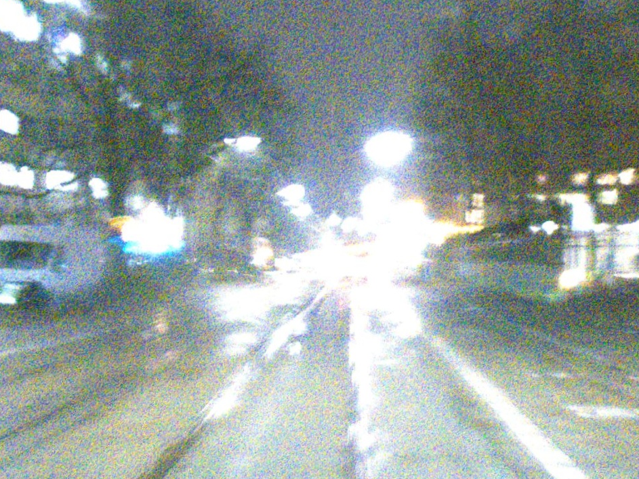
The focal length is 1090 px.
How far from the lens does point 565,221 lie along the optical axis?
38902 mm

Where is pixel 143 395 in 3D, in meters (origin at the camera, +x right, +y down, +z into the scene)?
(-1.97, 1.67, 12.40)

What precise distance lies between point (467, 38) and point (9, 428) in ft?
155

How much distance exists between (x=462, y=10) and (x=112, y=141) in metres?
25.5

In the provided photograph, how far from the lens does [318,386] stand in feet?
43.2

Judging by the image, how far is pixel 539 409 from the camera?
11.1 m

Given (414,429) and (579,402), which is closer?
(414,429)

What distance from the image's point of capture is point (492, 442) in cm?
926

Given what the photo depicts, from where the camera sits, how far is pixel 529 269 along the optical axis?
41479 millimetres

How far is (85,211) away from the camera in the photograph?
3991cm

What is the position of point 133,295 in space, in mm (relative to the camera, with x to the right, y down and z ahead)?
(-7687, 2214, 45851)

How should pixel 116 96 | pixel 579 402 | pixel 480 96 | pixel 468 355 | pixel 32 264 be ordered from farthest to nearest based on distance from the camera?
pixel 480 96
pixel 116 96
pixel 32 264
pixel 468 355
pixel 579 402

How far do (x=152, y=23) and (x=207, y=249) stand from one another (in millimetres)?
25044

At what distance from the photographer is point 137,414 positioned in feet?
35.9

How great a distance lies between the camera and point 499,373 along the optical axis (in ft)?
48.0

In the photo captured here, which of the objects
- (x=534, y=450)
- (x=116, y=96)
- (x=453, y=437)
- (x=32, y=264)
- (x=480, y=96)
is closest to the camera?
(x=534, y=450)

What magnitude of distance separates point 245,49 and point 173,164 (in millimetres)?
12549

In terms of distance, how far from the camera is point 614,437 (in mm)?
9542

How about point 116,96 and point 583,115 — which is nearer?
point 116,96

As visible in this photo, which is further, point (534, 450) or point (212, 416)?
point (212, 416)

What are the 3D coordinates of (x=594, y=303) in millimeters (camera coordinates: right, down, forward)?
(8708, 1923, 34172)

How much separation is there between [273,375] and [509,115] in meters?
41.2

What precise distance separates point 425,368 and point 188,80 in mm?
33272
